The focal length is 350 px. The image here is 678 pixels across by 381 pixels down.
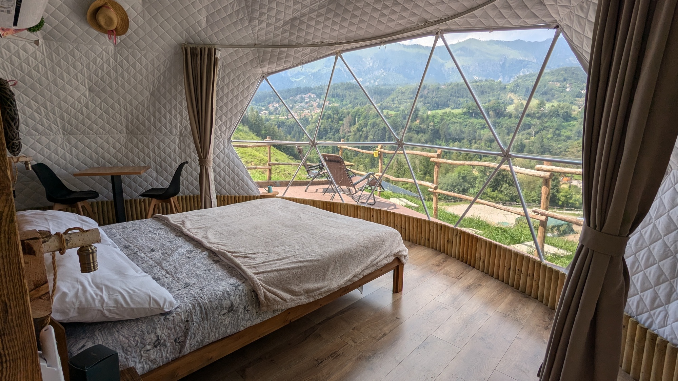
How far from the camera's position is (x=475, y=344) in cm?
254

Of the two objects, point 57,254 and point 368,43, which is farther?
point 368,43

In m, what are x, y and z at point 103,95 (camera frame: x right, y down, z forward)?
(-2.99, -1.21, 4.46)

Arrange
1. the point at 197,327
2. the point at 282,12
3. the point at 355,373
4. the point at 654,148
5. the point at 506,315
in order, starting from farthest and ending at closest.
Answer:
the point at 282,12 → the point at 506,315 → the point at 355,373 → the point at 197,327 → the point at 654,148

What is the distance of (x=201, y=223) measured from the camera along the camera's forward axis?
3.22 meters

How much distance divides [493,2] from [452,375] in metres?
2.97

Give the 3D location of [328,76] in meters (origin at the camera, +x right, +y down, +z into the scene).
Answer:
(-0.17, -1.80, 5.49)

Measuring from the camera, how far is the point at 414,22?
380 cm

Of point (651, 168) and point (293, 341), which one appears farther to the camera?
point (293, 341)

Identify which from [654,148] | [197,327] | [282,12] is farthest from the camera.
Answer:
[282,12]

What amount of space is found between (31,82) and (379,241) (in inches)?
169

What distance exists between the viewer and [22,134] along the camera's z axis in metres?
4.07

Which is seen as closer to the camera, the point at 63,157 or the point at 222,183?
the point at 63,157

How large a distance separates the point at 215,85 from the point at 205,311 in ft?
12.5

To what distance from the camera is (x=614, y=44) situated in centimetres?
158

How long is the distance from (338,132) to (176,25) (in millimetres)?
2728

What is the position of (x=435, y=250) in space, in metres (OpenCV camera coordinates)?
(1.21, 0.75, 4.37)

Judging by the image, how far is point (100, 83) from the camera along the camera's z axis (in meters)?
4.38

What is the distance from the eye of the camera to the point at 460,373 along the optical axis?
2.25 metres

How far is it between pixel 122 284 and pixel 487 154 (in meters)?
3.40

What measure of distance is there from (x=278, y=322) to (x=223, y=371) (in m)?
0.45

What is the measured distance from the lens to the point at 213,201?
5156 millimetres

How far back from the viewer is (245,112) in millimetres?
5867
